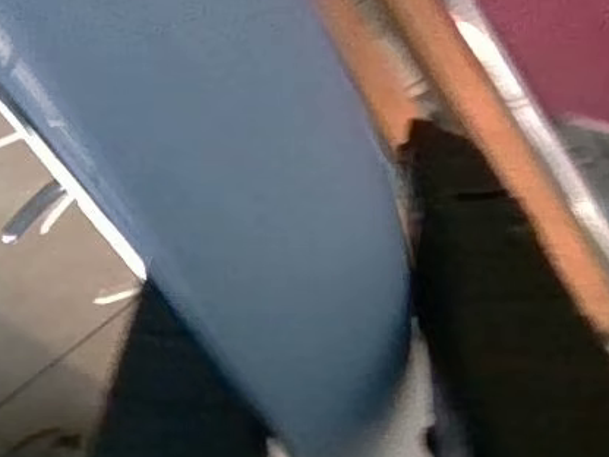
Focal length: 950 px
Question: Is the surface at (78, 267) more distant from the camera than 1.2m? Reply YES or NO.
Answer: NO.

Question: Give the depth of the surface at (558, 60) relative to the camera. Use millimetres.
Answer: 243mm.

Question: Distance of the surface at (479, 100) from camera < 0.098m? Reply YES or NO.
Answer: NO.

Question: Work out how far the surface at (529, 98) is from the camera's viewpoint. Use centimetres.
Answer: 23.8cm.

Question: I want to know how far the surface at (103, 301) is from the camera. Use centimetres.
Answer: 83.0cm.

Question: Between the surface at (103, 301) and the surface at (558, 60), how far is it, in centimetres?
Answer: 64.3cm.

